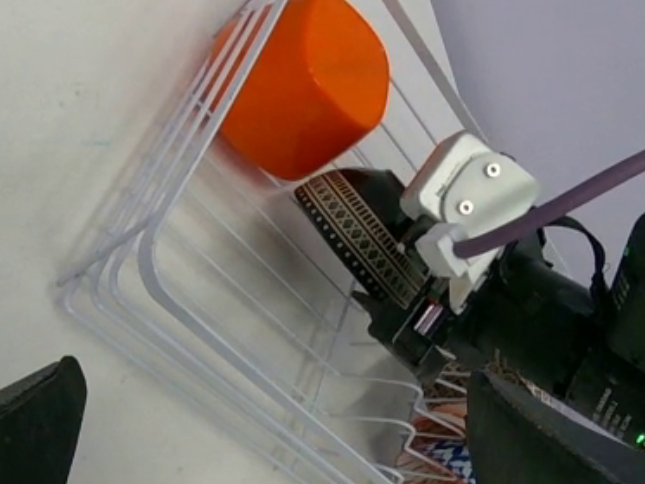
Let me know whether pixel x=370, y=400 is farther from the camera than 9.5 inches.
yes
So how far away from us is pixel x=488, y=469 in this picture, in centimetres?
It's 12.7 centimetres away.
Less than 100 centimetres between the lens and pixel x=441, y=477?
yes
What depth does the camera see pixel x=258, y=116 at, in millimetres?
Close to 445 millimetres.
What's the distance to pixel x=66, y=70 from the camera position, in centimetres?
The depth is 39.7 centimetres.
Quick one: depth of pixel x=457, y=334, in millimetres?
Around 348 millimetres.
